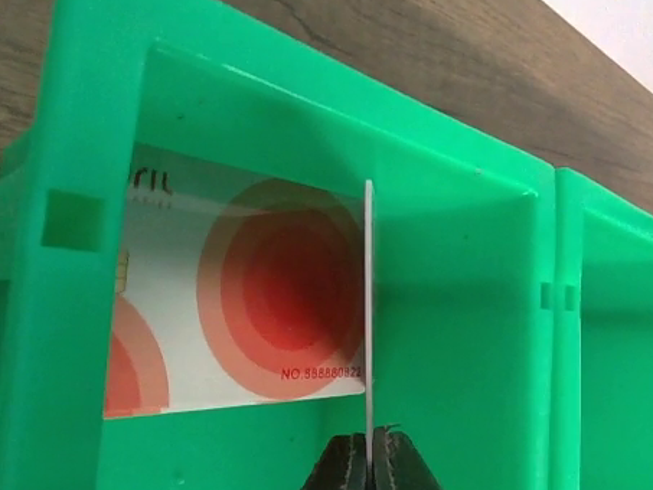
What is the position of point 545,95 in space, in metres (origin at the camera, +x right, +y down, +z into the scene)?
(0.121, -0.082, 0.305)

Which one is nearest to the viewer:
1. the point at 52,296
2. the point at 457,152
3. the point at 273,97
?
the point at 52,296

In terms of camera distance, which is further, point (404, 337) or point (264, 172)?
point (404, 337)

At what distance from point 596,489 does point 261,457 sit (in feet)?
0.505

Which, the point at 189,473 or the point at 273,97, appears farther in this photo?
the point at 189,473

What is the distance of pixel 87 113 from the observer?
7.1 cm

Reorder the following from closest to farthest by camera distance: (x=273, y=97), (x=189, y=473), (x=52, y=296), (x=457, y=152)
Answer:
(x=52, y=296), (x=273, y=97), (x=457, y=152), (x=189, y=473)

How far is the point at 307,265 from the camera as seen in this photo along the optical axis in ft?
0.477

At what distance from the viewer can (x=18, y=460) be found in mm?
63

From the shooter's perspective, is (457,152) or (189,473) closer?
(457,152)

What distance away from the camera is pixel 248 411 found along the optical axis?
169mm

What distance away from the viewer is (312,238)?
14.6 centimetres

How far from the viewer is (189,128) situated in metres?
0.109

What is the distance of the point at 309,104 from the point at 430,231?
2.99 inches

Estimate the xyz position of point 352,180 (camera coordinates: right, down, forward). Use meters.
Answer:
(0.006, -0.016, 0.138)

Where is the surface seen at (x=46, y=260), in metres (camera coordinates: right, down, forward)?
(-0.032, 0.002, 0.067)

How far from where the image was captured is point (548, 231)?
0.465ft

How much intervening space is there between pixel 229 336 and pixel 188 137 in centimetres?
4.5

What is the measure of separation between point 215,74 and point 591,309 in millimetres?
213

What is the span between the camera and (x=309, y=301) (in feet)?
0.476

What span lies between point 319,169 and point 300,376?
5.2cm

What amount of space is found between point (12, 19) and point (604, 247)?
196 millimetres

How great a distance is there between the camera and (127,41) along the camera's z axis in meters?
0.075
